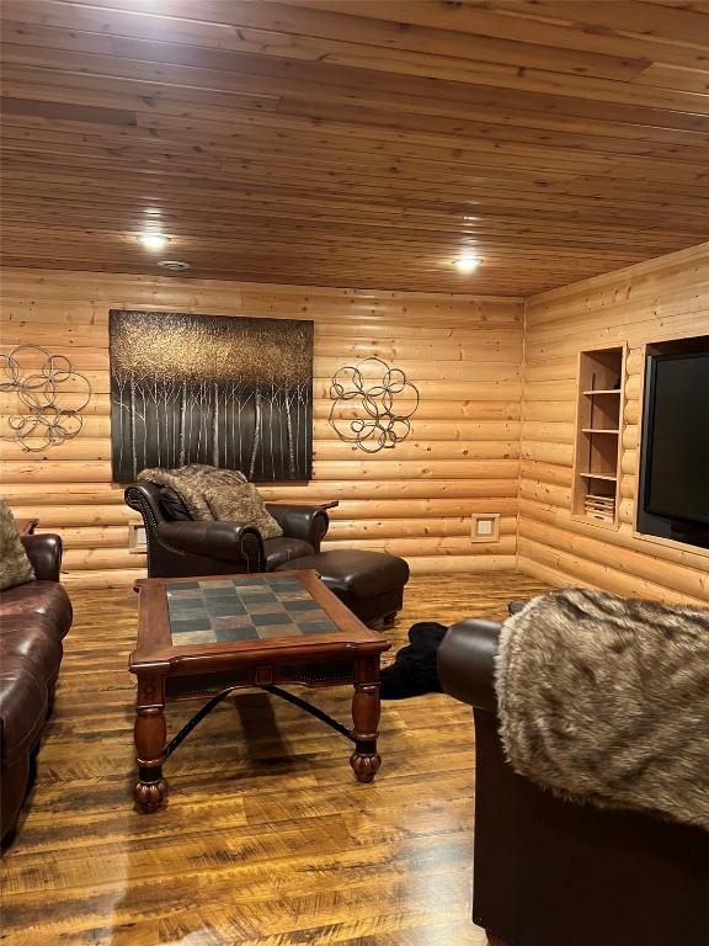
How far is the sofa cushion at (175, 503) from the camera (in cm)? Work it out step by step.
Edges: (161, 487), (182, 521)
Real size ≈ 24.5 cm
Size in pixels = sqrt((182 - 161)^2 + (521 - 487)^2) = 40 px
Focal length ≈ 720 px
Distance from the camera = focal length * real size / size in pixels = 720 * 24.5 / 40 = 441.0 cm
